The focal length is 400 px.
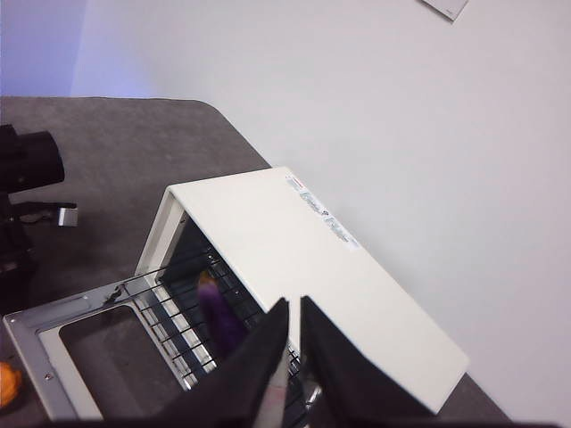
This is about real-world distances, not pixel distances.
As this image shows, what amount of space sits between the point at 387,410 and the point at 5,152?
40.6cm

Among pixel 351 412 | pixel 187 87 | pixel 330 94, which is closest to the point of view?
pixel 351 412

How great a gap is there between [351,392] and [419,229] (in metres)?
0.749

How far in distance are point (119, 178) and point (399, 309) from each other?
1.734ft

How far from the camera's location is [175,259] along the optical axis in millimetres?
514

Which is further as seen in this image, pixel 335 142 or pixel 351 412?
pixel 335 142

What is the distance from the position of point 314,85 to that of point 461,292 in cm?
51.6

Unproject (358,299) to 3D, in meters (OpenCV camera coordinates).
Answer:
(0.075, 0.099, 0.461)

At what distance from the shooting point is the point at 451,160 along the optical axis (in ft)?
2.360

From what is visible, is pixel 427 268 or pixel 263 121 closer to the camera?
pixel 427 268

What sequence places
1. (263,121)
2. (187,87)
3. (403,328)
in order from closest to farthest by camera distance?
(403,328) < (263,121) < (187,87)

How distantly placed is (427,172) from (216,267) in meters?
0.430

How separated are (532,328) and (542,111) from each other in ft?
1.174

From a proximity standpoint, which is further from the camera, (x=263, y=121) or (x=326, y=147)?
(x=263, y=121)

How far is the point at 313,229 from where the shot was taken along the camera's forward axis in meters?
0.521

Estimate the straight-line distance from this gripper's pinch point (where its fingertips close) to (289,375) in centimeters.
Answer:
37.6

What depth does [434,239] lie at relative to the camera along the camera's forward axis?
76.6 centimetres

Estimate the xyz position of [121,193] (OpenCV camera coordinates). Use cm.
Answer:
(-29.5, -3.3, 69.8)

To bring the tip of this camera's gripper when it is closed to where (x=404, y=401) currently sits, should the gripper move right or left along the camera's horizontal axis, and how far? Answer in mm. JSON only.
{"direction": "right", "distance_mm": 18}

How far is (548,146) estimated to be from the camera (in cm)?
62.3

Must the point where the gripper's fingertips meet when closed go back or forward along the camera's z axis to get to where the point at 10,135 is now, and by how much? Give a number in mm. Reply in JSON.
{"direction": "forward", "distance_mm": 240}

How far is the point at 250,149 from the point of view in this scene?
3.326ft

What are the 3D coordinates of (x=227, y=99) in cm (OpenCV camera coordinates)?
(-16.8, -29.4, 104.3)

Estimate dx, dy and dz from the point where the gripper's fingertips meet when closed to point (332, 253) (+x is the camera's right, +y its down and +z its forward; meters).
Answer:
(0.049, 0.022, 0.379)

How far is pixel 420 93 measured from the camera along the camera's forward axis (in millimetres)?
731

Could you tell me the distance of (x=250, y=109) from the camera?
100.0cm

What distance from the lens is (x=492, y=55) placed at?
0.647 m
